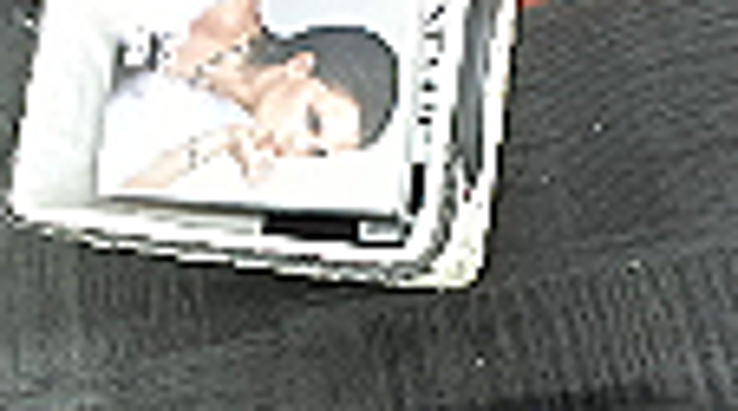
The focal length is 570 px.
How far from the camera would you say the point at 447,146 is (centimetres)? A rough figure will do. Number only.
35
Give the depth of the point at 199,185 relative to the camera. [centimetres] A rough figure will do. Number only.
45
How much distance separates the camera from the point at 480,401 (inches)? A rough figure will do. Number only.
19
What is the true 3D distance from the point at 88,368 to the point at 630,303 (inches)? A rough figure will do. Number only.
22
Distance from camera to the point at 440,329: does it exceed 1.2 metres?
No
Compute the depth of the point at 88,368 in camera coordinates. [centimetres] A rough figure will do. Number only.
62
